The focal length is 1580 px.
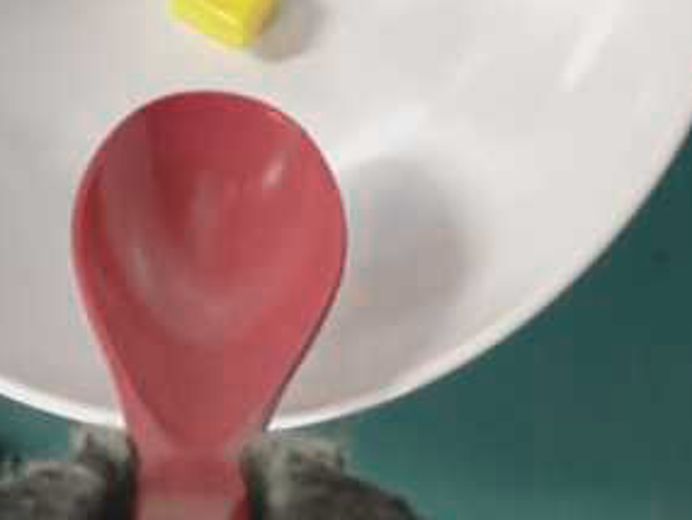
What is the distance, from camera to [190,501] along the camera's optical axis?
155 mm

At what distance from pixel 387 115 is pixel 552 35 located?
3.2 cm

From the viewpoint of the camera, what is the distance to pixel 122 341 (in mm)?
172

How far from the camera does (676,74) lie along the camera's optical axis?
0.214 m

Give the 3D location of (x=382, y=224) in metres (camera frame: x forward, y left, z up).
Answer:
(0.251, -0.006, 0.005)

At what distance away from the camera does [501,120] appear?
250mm

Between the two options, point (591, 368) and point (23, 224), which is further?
point (591, 368)

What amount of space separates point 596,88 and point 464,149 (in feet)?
0.089

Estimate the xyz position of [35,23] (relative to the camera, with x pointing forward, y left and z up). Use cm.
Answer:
(27.0, 5.3, 4.0)

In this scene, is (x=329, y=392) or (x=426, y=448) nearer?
(x=329, y=392)

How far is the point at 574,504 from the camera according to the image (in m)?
0.280

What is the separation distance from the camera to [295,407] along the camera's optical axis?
21.9cm

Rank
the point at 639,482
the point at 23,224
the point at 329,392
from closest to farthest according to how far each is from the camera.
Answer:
the point at 329,392 < the point at 23,224 < the point at 639,482

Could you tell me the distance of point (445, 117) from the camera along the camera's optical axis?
0.853ft

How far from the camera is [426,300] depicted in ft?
0.753

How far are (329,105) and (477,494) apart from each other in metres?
0.074

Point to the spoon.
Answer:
(205, 324)

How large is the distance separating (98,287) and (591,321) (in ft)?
0.409
